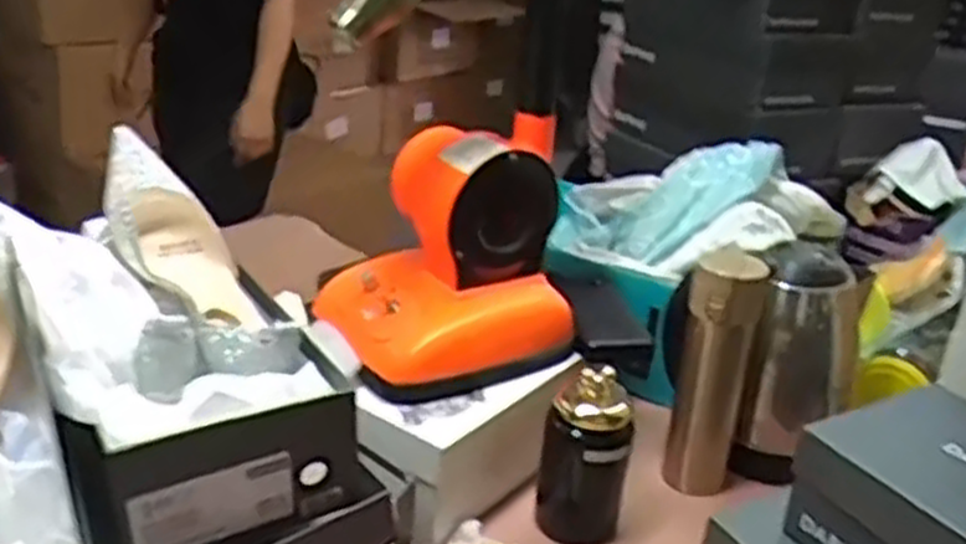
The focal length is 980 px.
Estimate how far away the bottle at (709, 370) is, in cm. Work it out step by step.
Edges: (737, 247), (682, 493)
Physical span ≈ 24.6 cm
Span in pixels = √((737 - 682)² + (493 - 247)²) = 252 px
Depth = focal length · physical span / span in pixels = 980 · 24.6 / 252 = 95.7 cm
